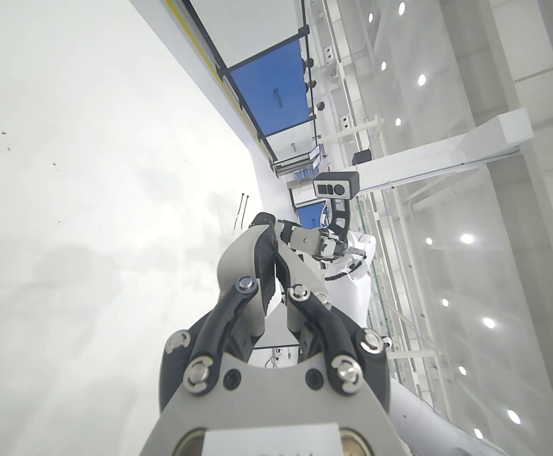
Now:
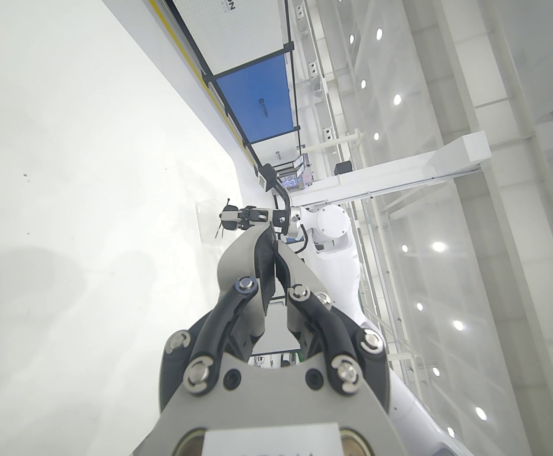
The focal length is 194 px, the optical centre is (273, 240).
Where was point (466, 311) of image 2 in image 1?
[498, 308]
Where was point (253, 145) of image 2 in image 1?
[268, 138]
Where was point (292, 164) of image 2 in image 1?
[307, 155]
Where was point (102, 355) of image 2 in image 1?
[130, 343]
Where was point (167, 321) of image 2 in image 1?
[191, 311]
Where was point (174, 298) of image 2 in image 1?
[197, 289]
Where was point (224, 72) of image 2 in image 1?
[237, 64]
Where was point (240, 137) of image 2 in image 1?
[254, 131]
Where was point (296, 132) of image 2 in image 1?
[312, 122]
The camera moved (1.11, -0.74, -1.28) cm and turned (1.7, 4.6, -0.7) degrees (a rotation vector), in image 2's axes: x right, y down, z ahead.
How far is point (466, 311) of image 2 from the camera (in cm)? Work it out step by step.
Match in image 1: (498, 308)
Lens distortion: too large to triangulate
Depth by eye ≈ 286.1 cm
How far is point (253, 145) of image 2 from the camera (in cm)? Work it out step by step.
Match in image 1: (268, 138)
Lens distortion: small
Without the rotation = (268, 138) rotated by (-1.7, -4.6, 0.7) degrees = (254, 145)
Shift in x = 254 - 253 = 1 px, too small to triangulate
Depth by eye ≈ 318.7 cm
